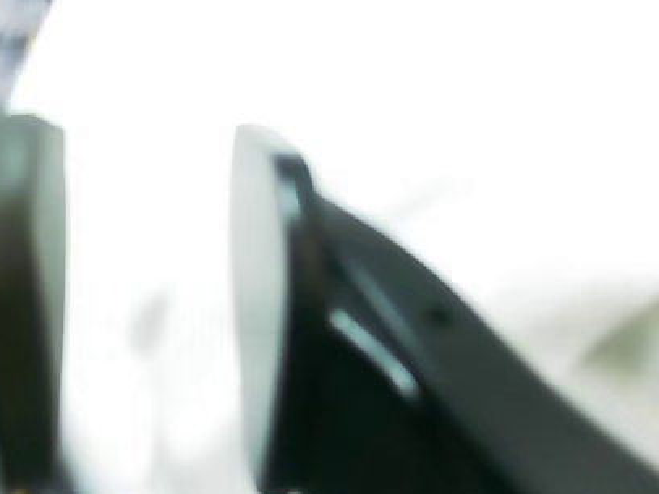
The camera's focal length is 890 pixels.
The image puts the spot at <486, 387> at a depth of 7.7 cm.
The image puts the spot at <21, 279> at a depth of 8.4 cm.
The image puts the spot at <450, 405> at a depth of 7.4 cm.
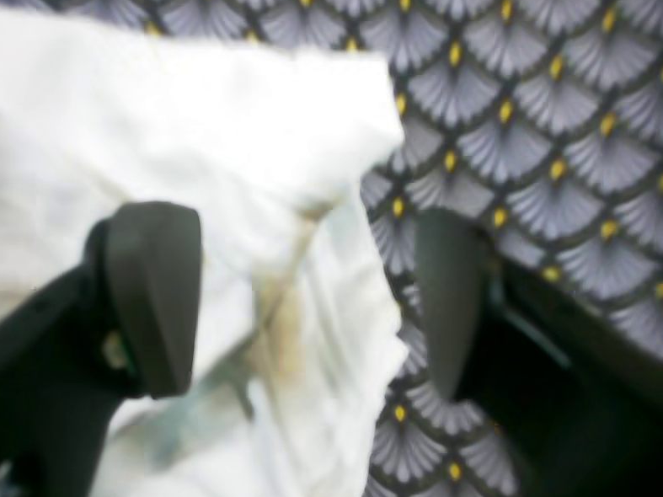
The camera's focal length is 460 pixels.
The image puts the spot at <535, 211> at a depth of 17.9 cm.
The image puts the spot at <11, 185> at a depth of 15.8 cm.
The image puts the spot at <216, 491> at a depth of 16.0 cm.
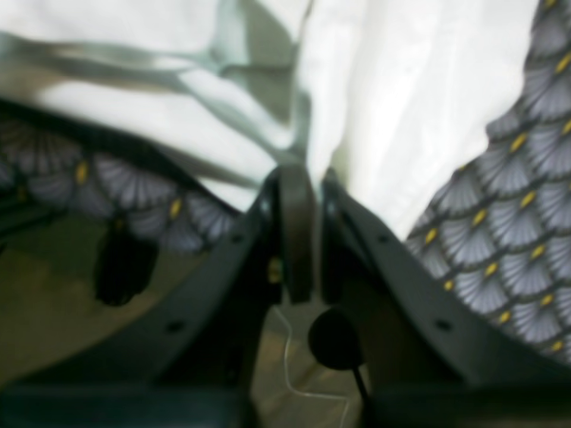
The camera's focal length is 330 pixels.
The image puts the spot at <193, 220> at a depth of 14.5 cm.
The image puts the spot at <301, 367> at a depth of 101.3 cm.
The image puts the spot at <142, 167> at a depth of 13.9 cm.
